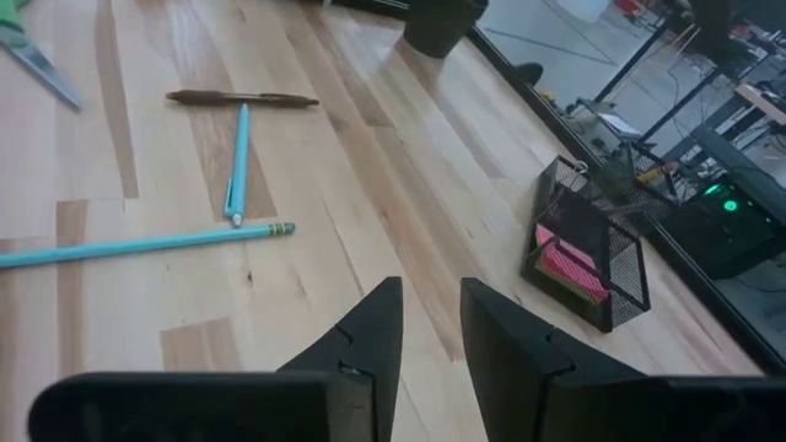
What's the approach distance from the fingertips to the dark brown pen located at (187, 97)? 26 cm
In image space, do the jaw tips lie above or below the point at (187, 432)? above
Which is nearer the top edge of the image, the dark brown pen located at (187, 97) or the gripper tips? the dark brown pen located at (187, 97)
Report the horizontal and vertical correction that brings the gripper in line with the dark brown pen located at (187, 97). left 19 cm / up 4 cm
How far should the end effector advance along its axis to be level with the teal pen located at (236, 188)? 20 cm
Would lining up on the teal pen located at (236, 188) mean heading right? no
